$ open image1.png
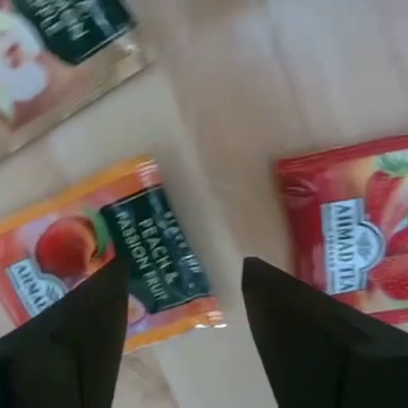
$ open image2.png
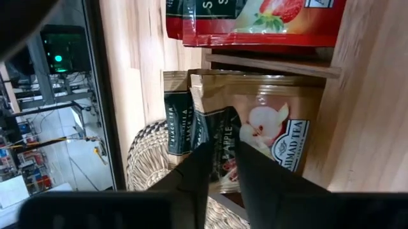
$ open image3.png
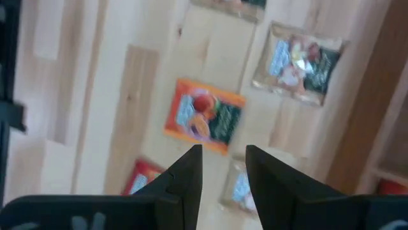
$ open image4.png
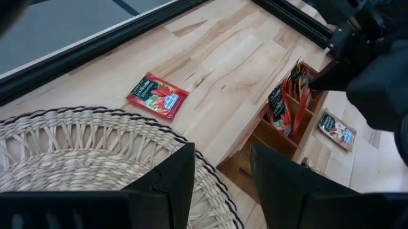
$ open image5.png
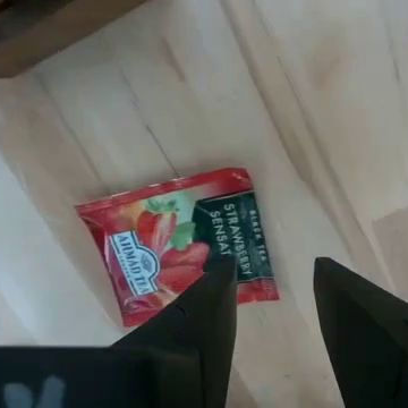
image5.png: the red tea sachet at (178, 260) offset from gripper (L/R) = 0.038 meters left.
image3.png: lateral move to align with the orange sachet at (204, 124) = 0.011 meters left.
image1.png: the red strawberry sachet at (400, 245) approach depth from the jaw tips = 0.007 meters.
